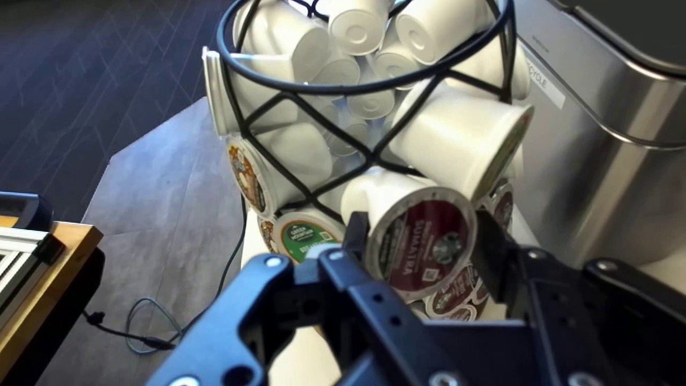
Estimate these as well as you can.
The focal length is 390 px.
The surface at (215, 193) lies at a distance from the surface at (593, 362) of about 1.78 meters.
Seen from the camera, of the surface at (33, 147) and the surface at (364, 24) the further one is the surface at (33, 147).
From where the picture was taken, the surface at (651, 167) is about 0.26 meters away.
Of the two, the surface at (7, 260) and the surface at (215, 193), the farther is the surface at (215, 193).
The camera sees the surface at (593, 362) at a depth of 0.07 meters.
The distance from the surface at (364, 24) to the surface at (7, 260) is 0.64 meters.
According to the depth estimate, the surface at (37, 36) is 3.17 meters from the camera.
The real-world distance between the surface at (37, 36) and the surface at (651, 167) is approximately 4.15 meters.
